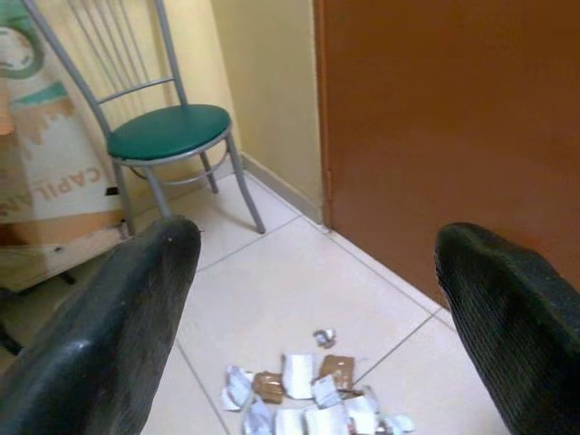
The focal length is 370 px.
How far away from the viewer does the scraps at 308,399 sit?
0.795 metres
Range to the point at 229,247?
1.196 metres
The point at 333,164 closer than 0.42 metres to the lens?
No
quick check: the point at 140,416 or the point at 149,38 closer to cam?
The point at 140,416
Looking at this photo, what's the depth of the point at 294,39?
0.948 metres
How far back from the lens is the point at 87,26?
1.045 metres
